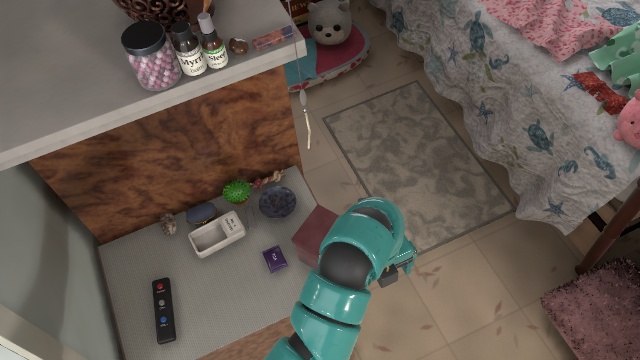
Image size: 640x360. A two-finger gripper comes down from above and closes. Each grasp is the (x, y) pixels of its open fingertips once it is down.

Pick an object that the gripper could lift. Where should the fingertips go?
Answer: [[152, 312], [177, 305]]

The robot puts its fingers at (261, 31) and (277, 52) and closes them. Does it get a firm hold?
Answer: Yes

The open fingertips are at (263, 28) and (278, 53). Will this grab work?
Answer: Yes

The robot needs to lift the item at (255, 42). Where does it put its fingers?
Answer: [[268, 30], [280, 48]]

